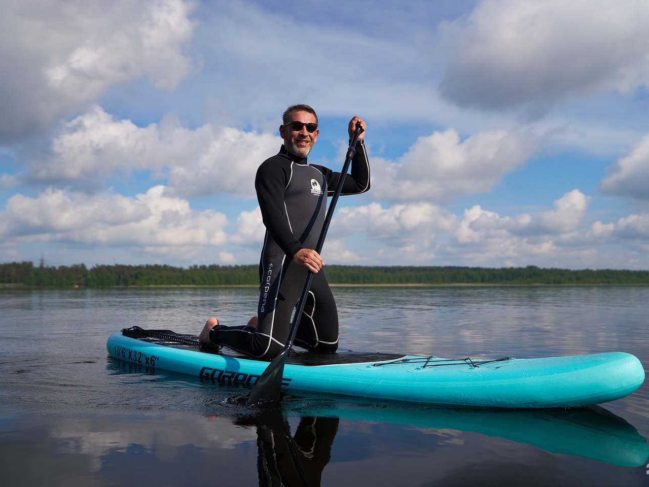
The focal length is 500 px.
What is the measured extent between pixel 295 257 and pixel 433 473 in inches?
84.9

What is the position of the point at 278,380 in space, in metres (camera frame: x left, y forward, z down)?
(0.40, 4.33, 1.18)

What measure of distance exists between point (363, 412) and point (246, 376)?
141 centimetres

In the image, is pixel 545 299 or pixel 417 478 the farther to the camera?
pixel 545 299

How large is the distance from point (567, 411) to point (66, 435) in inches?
147

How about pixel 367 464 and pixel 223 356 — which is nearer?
pixel 367 464

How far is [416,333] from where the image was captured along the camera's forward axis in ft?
35.2

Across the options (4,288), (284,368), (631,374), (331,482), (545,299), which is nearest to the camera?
(331,482)

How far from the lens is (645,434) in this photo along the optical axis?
3424mm

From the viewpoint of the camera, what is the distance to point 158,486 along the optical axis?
8.51 feet

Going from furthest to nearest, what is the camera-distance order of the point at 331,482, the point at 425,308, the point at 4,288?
the point at 4,288
the point at 425,308
the point at 331,482

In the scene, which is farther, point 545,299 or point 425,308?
point 545,299

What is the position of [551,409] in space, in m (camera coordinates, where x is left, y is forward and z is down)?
(-1.81, 3.97, 1.32)

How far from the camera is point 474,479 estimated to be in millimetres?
2635

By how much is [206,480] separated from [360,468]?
845 mm

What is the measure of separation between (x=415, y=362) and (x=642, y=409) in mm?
1873

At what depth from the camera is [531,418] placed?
3793 mm

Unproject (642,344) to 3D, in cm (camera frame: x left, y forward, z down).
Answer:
(-537, 840, 170)

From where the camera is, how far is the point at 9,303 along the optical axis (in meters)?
25.5

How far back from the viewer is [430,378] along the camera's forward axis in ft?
13.8

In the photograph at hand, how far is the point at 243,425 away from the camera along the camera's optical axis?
12.2 ft

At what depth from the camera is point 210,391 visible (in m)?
4.87

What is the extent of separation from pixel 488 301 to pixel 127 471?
24.7 metres
